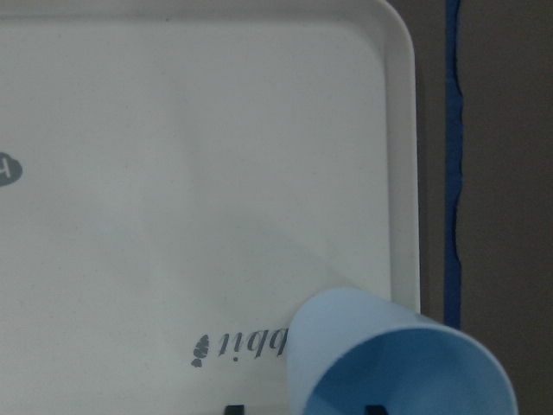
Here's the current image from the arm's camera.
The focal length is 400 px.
Query: What is the depth value of the surface at (276, 220) (inches)?
Result: about 8.1 in
Query: I'm wondering how far the surface at (338, 258) is from the surface at (298, 252). (in inches)
Result: about 0.8 in
Query: Tell me if the surface at (382, 248) is beyond 4 in from the camera.
Result: yep
